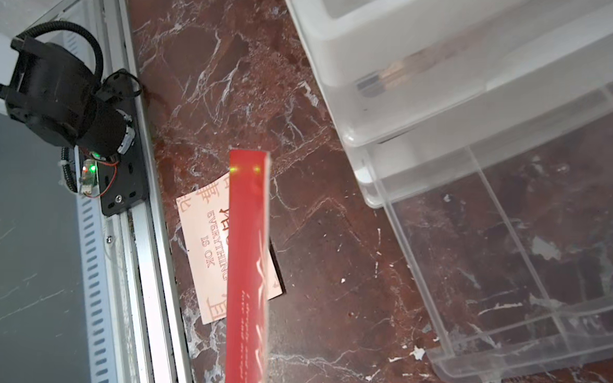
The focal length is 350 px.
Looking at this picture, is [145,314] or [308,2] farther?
[145,314]

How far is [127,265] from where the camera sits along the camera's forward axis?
40.3 cm

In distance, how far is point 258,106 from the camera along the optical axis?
0.42 meters

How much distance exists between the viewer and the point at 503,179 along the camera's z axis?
0.33 m

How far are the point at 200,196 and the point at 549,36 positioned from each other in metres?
0.33

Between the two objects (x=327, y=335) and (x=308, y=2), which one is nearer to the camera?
(x=308, y=2)

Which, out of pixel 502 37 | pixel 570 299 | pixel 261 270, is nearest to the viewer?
pixel 261 270

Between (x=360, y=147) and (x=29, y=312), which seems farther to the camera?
(x=29, y=312)

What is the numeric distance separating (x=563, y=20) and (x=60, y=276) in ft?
1.76

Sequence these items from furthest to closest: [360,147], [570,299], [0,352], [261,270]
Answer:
[0,352] → [570,299] → [360,147] → [261,270]

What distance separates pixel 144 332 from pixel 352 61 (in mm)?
364

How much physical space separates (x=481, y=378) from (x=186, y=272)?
0.961 feet

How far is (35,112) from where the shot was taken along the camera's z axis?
1.073 feet

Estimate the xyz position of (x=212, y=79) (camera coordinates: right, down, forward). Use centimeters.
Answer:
(-12.3, -13.3, 44.6)

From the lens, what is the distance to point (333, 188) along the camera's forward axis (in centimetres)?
36.4

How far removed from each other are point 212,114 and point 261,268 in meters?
0.37

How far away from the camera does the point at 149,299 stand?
382 millimetres

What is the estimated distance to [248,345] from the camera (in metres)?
0.10

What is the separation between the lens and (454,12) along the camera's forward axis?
0.479 ft

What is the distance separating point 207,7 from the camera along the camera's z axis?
0.48m

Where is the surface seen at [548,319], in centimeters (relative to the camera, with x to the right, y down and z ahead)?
(18.1, 9.3, 29.0)

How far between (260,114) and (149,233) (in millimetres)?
190

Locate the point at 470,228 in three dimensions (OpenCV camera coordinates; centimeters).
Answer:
(13.7, 3.1, 32.2)
